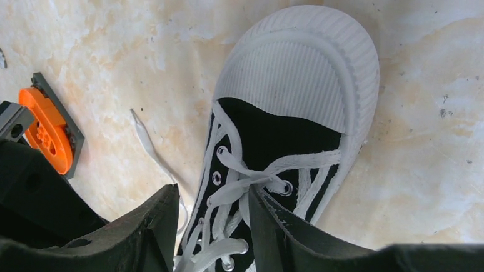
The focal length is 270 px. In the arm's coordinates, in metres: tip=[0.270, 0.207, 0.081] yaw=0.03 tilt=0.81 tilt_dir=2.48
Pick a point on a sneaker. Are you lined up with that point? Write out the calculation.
Sneaker: pixel (295, 97)
Spot straight below the gripper: (222, 182)
Error right in the image: about 0.032 m
Error up in the image: about 0.051 m
Image right, in the arm's axes = (cos(yaw), sin(yaw)) = (cos(0.03), sin(0.03)) = (1.000, 0.030)
Image up, in the arm's axes = (-sin(yaw), cos(yaw)) = (-0.030, 1.000)
Move = error right * image right + error up * image up = 0.032 * (1.000, 0.030) + 0.051 * (-0.030, 1.000) = (0.030, 0.052) m
Goal = tip + move = (0.270, 0.207) + (0.030, 0.052) = (0.300, 0.259) m
Length of the move = sqrt(0.030^2 + 0.052^2) = 0.060 m
Lined up (within 0.02 m)? 0.060 >= 0.02, so no
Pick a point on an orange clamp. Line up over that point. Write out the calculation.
Orange clamp: pixel (46, 137)
Spot straight below the gripper: (222, 182)
Error right in the image: about -0.344 m
Error up in the image: about -0.056 m (measured parallel to the ground, though from here the point appears above the landing spot)
Image right, in the arm's axes = (cos(yaw), sin(yaw)) = (cos(0.03), sin(0.03)) = (1.000, 0.030)
Image up, in the arm's axes = (-sin(yaw), cos(yaw)) = (-0.030, 1.000)
Move = error right * image right + error up * image up = -0.344 * (1.000, 0.030) + (-0.056) * (-0.030, 1.000) = (-0.342, -0.066) m
Goal = tip + move = (0.270, 0.207) + (-0.342, -0.066) = (-0.072, 0.141) m
Length of the move = sqrt((-0.342)^2 + (-0.066)^2) = 0.348 m
Lined up before the move (within 0.02 m)? 0.348 >= 0.02, so no
